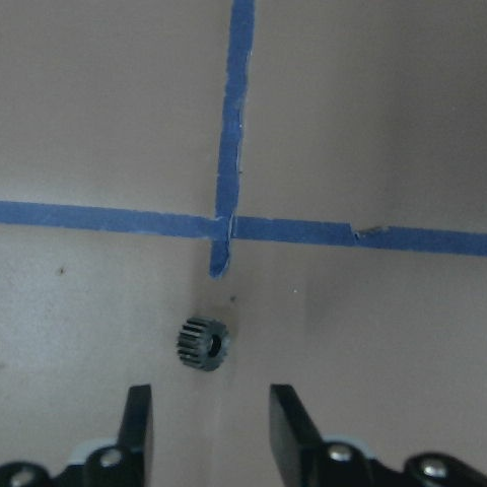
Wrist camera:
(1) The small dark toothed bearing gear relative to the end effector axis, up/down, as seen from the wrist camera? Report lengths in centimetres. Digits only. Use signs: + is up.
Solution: +1.3
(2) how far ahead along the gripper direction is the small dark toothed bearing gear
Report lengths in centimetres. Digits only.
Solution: 4.1
